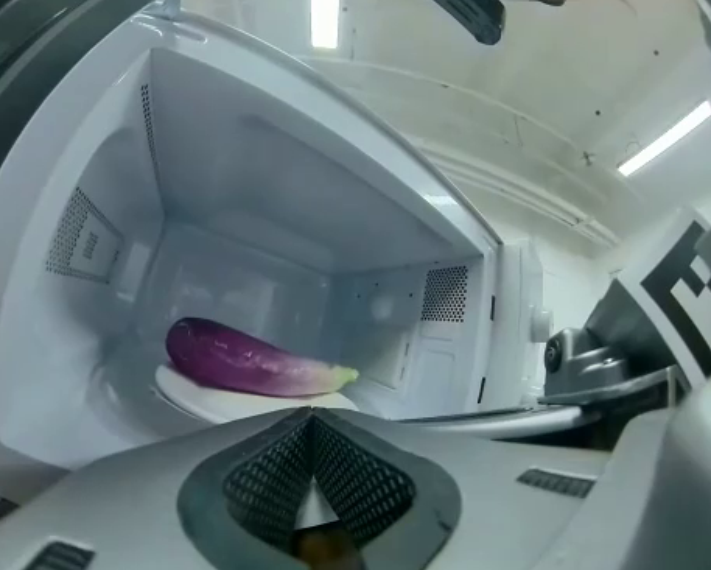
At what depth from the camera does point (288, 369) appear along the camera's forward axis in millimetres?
167

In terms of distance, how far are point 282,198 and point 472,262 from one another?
18.5 cm

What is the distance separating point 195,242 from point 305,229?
0.531 feet

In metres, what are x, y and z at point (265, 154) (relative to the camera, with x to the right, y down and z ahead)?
(-0.056, -0.084, 0.132)

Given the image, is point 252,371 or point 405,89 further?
point 405,89

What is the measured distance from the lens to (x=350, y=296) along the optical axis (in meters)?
0.343

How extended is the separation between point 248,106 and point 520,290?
26.6 centimetres

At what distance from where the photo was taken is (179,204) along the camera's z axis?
21.0 cm

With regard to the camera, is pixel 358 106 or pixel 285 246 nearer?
pixel 358 106

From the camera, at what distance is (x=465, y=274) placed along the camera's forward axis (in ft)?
0.727

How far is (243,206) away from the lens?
218 millimetres

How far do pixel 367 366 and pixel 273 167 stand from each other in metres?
0.234

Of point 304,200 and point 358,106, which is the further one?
point 304,200

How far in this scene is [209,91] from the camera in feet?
0.269

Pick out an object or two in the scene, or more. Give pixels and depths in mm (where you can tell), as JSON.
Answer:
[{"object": "purple eggplant", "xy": [248, 357], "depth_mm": 150}, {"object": "white plate", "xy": [201, 401]}]

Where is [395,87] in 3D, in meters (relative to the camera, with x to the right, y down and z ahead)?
(0.472, -1.976, 1.991)

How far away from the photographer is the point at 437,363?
0.216 metres

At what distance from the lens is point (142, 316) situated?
224mm
